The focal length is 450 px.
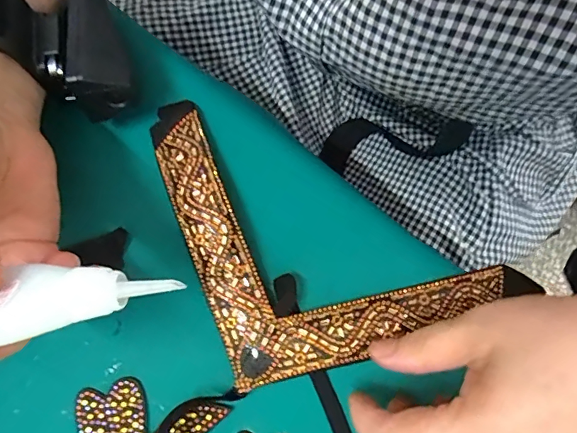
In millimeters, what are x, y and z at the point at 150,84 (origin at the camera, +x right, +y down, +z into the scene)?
(-78, -75, 254)

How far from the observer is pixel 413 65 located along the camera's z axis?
238 mm

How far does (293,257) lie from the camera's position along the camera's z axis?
0.247 m

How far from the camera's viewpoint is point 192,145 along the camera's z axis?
244 mm

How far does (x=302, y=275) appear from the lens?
0.794 feet

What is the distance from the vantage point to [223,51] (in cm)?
41.9

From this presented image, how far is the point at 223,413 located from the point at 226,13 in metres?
0.340

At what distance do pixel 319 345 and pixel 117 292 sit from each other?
0.116 m

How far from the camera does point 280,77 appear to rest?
43.3 cm

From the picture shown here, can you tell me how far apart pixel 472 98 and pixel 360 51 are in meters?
0.067

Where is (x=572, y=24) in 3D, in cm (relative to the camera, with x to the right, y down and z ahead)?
(12.0, -8.1, 19.0)

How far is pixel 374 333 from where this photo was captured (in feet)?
0.746

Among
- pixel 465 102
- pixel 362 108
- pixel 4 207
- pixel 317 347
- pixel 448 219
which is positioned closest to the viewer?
pixel 4 207

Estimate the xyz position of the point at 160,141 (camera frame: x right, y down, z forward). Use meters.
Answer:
(-0.072, -0.042, 0.253)

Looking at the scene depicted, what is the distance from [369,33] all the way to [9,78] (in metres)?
0.177

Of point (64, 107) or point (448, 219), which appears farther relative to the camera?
point (448, 219)

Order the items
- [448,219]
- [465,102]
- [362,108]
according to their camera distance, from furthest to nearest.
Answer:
[362,108]
[448,219]
[465,102]

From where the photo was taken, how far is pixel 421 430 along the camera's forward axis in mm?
171

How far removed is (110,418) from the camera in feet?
0.741

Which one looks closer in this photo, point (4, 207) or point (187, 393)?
point (4, 207)

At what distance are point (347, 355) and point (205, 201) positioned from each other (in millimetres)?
107

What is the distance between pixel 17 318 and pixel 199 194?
0.112m

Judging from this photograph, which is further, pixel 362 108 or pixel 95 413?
pixel 362 108
